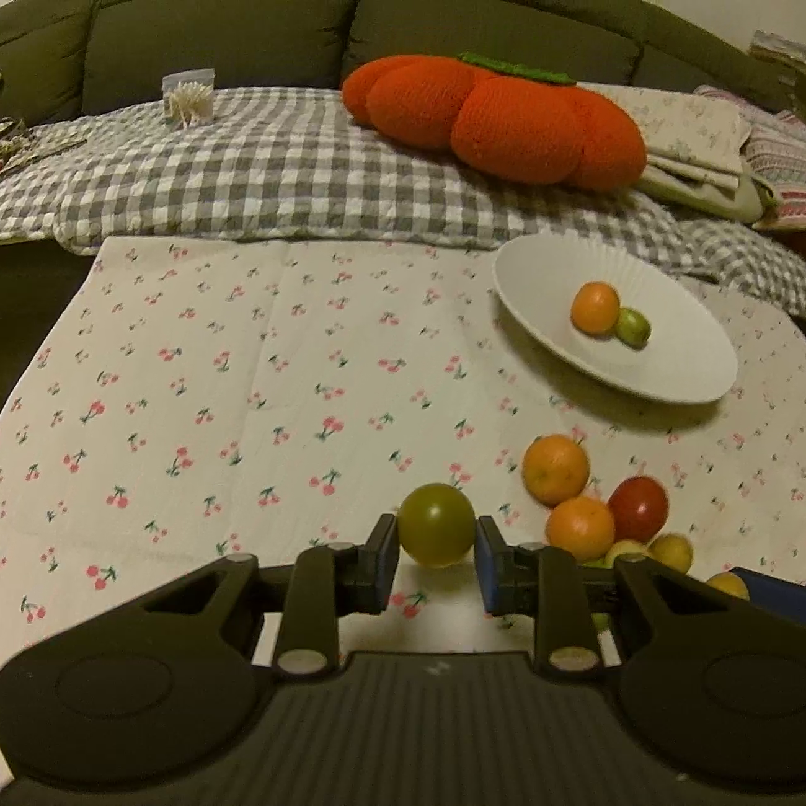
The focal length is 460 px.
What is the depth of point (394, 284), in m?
0.35
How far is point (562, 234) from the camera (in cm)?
38.8
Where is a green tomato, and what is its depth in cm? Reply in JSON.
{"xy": [436, 524], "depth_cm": 14.4}
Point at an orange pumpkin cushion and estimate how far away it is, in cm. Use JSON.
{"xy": [506, 118], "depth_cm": 35.2}
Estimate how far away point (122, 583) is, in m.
0.17
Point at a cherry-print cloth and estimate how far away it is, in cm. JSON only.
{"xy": [227, 403], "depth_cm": 25.0}
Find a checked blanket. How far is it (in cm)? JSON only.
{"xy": [270, 168], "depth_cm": 36.0}
